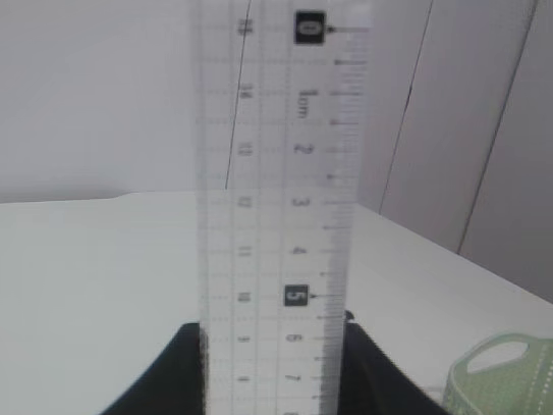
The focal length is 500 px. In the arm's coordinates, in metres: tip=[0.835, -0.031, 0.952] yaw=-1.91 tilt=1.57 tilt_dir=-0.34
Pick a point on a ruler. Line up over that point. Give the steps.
Ruler: pixel (276, 246)
Where the gripper would land: (270, 359)
Gap right in the picture ≈ -0.005 m
Gap up in the picture ≈ -0.007 m (measured in the arm's xy plane; from this camera angle, the point appears above the landing spot)
Picture right, in the arm's axes = (cos(yaw), sin(yaw)) = (cos(-1.91), sin(-1.91)) = (-0.333, -0.943)
Picture up, in the arm's axes = (-sin(yaw), cos(yaw)) = (0.943, -0.333)
Move = gap right × picture right + gap up × picture up = -0.005 × (-0.333, -0.943) + (-0.007) × (0.943, -0.333) = (-0.005, 0.007) m
New position = tip + move = (0.835, -0.031) + (-0.005, 0.007) = (0.830, -0.024) m
Length of the move = √((-0.005)² + 0.007²) = 0.009 m
Lined up before the move (within 0.02 m)? 0.009 < 0.02, so yes
